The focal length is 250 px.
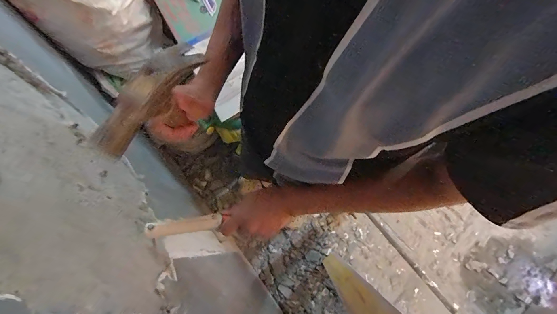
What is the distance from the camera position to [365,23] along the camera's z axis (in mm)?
171

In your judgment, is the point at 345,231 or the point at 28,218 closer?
the point at 28,218

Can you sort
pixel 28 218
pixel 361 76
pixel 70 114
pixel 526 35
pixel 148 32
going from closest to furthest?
pixel 526 35, pixel 361 76, pixel 28 218, pixel 70 114, pixel 148 32

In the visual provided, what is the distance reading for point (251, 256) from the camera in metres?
1.240

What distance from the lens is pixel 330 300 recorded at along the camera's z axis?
1153mm

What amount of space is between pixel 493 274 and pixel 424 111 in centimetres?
149.1

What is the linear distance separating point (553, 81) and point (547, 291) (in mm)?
1629

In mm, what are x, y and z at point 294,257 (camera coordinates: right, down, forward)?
(75, 486, 1217)

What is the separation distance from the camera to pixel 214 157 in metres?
1.365

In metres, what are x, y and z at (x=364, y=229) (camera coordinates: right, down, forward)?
(0.440, 0.368, 1.283)

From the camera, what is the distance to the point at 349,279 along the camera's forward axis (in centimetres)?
67.4

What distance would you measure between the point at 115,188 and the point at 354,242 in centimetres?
109.7

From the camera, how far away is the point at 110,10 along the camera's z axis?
70.6cm

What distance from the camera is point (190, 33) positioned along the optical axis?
0.784 m

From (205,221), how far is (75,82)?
0.701 metres

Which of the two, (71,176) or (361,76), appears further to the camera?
(71,176)

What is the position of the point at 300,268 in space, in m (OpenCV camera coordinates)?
(0.102, 0.523, 1.185)

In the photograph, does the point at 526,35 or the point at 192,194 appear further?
the point at 192,194

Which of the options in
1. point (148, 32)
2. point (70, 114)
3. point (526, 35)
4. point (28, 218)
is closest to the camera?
point (526, 35)

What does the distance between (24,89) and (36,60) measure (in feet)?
1.171

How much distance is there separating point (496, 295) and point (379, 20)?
154.2cm

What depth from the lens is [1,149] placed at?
312mm

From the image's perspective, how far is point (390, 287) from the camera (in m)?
1.198
